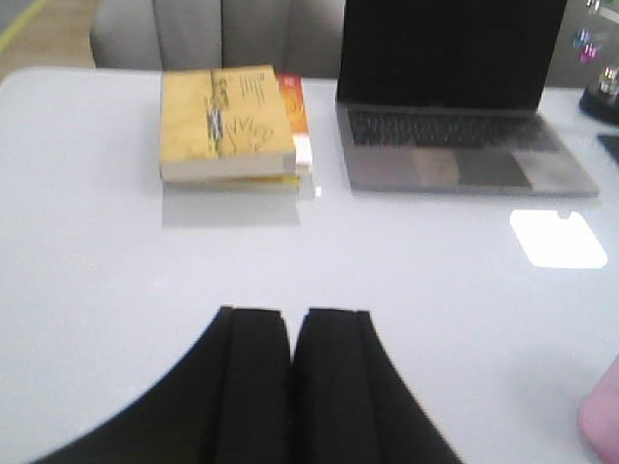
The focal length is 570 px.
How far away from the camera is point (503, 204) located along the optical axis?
0.68 m

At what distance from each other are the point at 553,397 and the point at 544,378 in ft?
0.06

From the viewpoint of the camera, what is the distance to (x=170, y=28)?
1.07 meters

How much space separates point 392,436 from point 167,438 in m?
0.03

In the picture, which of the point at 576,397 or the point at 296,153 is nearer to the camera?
the point at 576,397

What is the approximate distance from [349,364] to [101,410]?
39.8 centimetres

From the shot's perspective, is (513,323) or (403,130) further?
(403,130)

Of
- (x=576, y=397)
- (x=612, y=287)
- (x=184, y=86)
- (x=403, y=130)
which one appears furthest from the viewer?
(x=403, y=130)

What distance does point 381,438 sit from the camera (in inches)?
3.09

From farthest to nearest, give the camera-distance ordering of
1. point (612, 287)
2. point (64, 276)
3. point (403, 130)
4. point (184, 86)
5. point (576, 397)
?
point (403, 130), point (184, 86), point (612, 287), point (64, 276), point (576, 397)

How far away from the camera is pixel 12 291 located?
520 millimetres

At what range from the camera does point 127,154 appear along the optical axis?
27.34 inches

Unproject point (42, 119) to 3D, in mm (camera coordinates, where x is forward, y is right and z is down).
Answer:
(736, -344, -145)

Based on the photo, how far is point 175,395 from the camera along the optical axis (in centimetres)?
8.3

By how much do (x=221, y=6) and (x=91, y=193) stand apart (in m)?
0.62

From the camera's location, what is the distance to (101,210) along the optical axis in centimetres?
61.4

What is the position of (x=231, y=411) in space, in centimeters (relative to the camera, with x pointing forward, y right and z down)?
(8.4, -1.1, 2.6)

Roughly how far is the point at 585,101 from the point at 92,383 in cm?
79.3

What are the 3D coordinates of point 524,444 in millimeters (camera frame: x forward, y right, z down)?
(450, 163, 161)

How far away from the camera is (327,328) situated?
107mm

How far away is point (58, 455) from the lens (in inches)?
2.63

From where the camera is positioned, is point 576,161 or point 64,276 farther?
point 576,161
